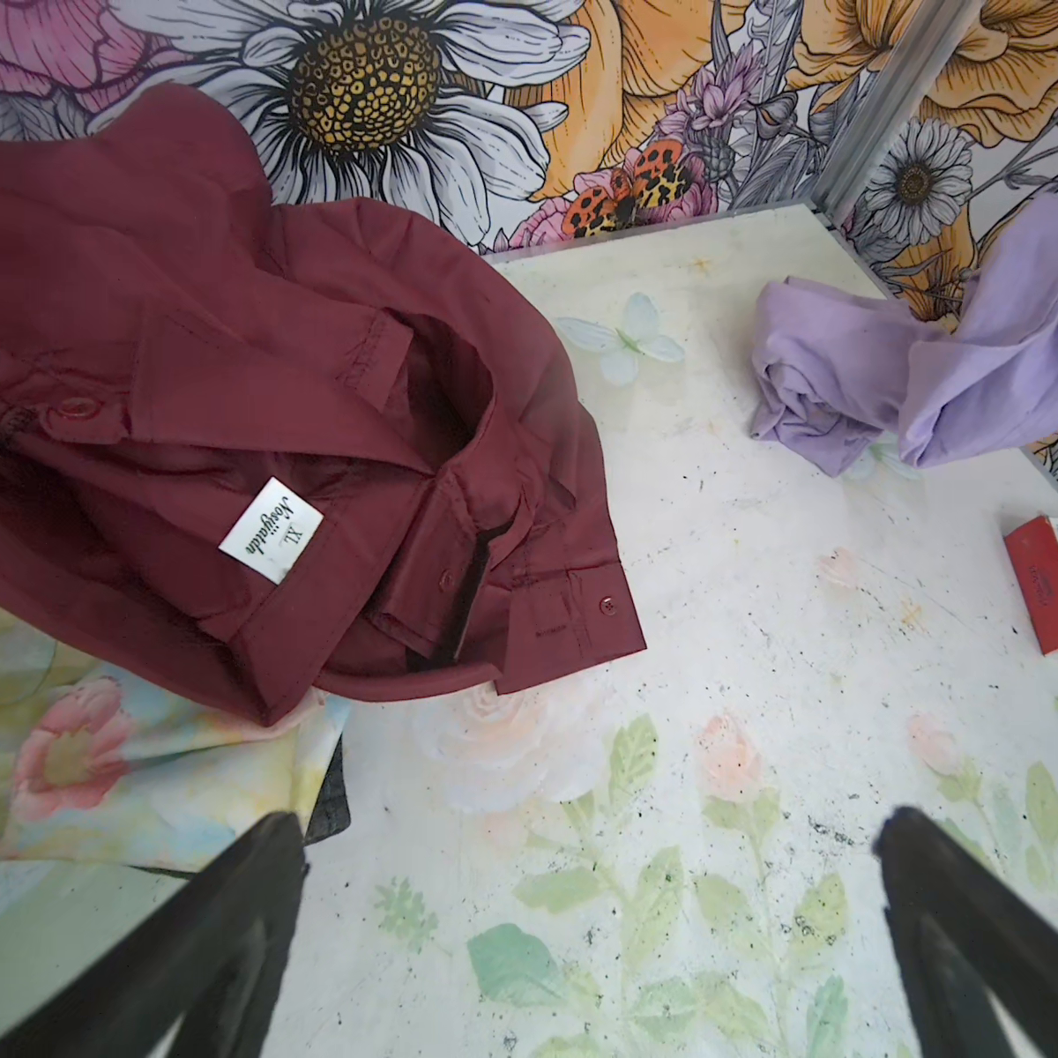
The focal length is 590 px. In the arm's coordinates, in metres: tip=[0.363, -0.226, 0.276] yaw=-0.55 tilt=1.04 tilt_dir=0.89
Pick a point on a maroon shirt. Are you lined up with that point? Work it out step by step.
Maroon shirt: pixel (160, 339)
Where the gripper would land if lowered straight down: (474, 895)
Offset right in the picture ~ -0.140 m
Offset up in the picture ~ 0.157 m
Picture right, in the arm's axes = (cos(yaw), sin(yaw)) = (cos(-0.55), sin(-0.55)) = (0.853, -0.523)
Picture up, in the arm's axes = (-sin(yaw), cos(yaw)) = (0.523, 0.853)
Move = offset right * picture right + offset up * picture up = -0.140 * (0.853, -0.523) + 0.157 * (0.523, 0.853) = (-0.037, 0.207) m
Goal = tip + move = (0.363, -0.226) + (-0.037, 0.207) = (0.326, -0.019) m
Distance to move = sqrt((-0.037)**2 + 0.207**2) = 0.210 m
Lined up (within 0.02 m)? 0.210 >= 0.02, so no
